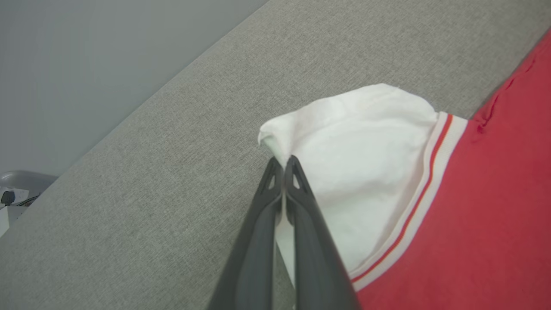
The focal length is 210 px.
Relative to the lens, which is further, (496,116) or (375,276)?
(496,116)

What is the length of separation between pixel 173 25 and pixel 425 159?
42.4cm

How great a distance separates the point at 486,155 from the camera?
0.137m

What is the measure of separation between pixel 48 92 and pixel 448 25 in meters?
0.536

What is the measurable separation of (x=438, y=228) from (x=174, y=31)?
1.498ft

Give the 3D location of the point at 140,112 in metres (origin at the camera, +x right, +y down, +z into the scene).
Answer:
(-0.136, -0.035, 0.207)

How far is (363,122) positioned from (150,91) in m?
0.445

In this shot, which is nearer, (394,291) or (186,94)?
(394,291)

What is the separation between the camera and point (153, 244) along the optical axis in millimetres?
154

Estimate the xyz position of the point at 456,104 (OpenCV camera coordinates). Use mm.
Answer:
(135, -32, 153)

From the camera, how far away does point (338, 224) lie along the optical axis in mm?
135

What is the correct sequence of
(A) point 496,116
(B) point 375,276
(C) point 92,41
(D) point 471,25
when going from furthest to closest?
(C) point 92,41, (D) point 471,25, (A) point 496,116, (B) point 375,276

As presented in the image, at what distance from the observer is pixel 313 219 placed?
2.74 inches

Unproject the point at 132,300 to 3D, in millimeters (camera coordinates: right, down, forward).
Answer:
(-103, 111, 144)

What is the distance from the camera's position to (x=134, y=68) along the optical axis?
380mm

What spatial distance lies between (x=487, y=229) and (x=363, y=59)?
0.488 ft

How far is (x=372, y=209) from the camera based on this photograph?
0.446 feet

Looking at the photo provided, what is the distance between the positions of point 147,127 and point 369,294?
22.0cm

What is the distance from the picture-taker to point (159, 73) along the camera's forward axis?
41.6 cm

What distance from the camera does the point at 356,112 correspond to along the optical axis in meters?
0.150

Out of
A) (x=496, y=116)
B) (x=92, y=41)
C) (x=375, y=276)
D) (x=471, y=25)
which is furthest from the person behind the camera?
(x=92, y=41)

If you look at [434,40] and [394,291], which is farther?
[434,40]

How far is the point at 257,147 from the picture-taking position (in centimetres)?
16.6
